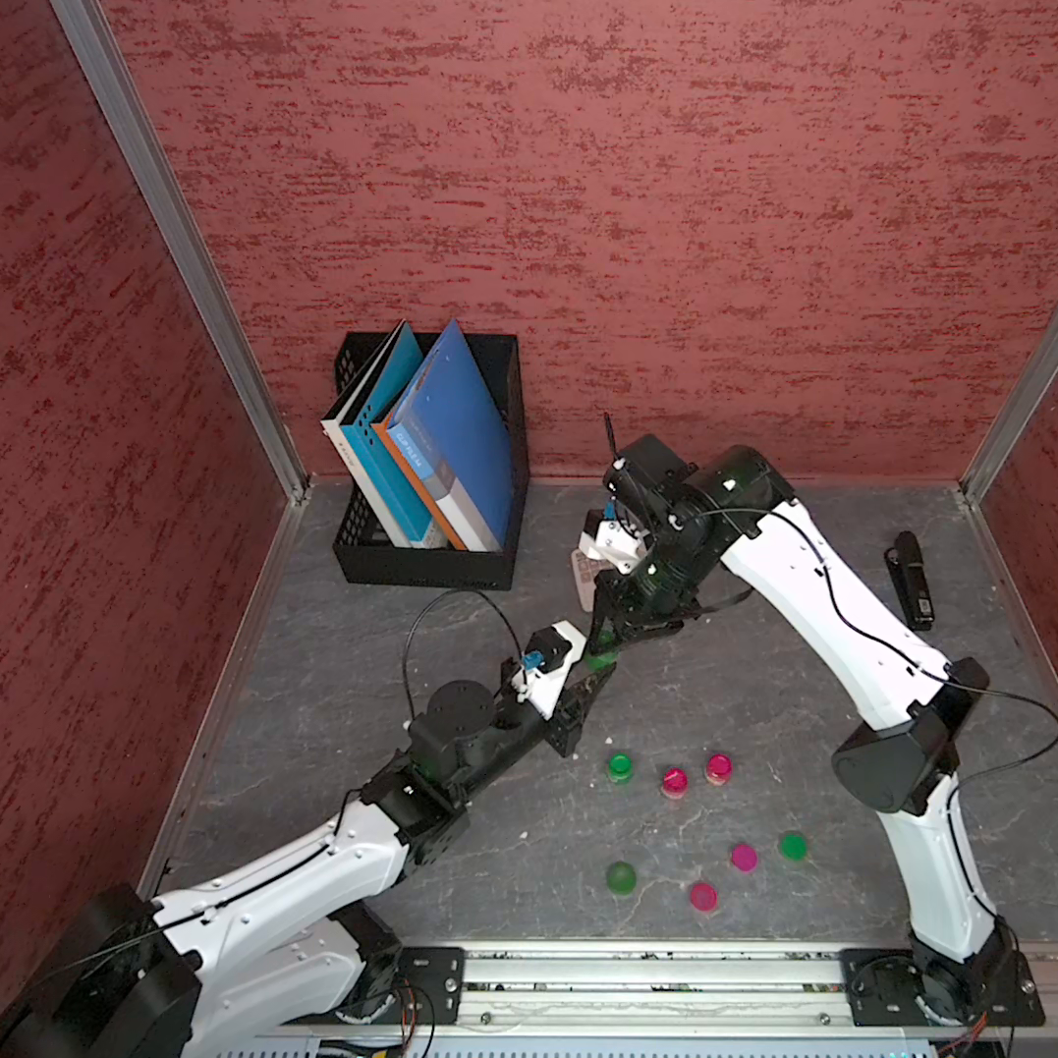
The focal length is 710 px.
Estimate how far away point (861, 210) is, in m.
0.90
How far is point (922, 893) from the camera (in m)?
0.63
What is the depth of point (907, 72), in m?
0.78
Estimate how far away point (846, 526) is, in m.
1.18
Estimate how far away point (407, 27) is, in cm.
75.4
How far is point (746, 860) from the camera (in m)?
0.85
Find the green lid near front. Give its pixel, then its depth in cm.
(622, 877), 82.6 cm
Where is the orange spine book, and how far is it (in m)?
(454, 540), 1.020 m
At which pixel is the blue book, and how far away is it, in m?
(448, 421), 0.924 m
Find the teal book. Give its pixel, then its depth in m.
(363, 438), 0.888 m
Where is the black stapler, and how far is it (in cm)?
(905, 559), 110.1 cm
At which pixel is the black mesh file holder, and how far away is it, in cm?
(366, 552), 109.7 cm
